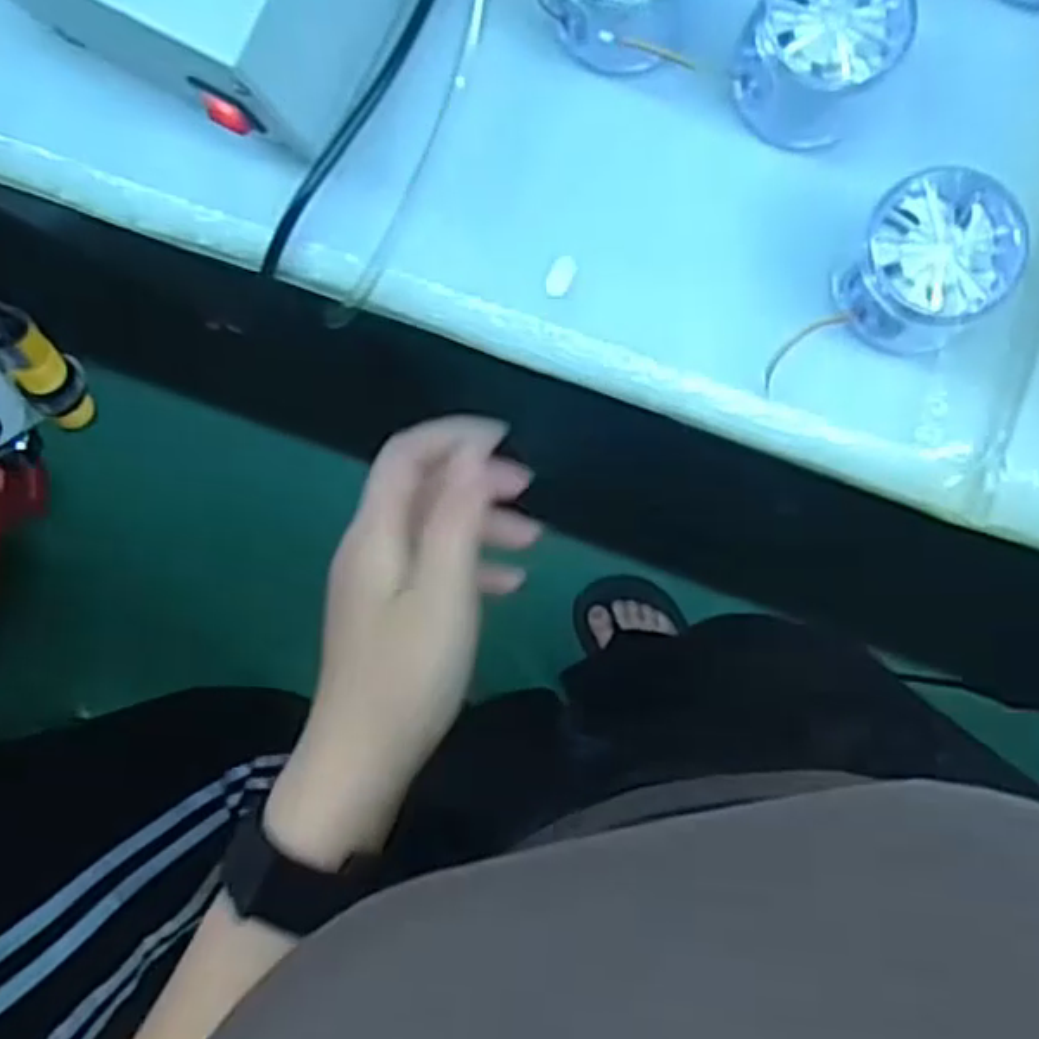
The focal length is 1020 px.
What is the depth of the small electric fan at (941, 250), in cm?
39.6
